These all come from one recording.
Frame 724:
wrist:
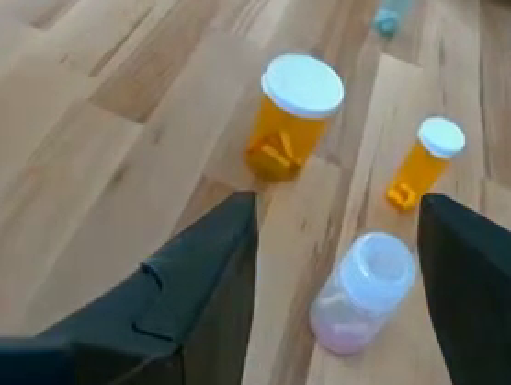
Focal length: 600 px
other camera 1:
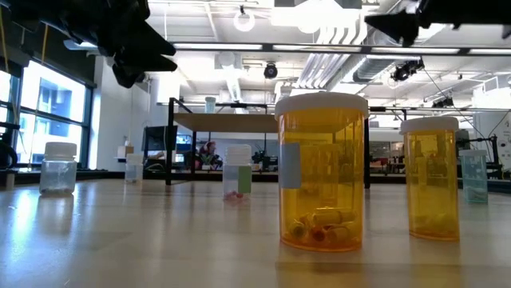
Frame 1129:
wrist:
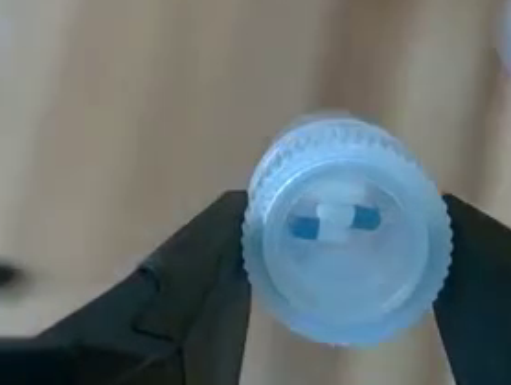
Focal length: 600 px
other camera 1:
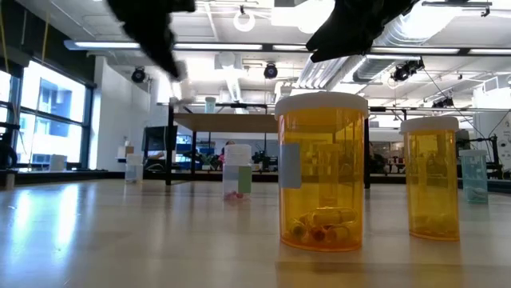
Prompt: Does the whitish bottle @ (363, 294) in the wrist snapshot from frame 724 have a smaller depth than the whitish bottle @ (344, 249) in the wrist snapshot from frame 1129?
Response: no

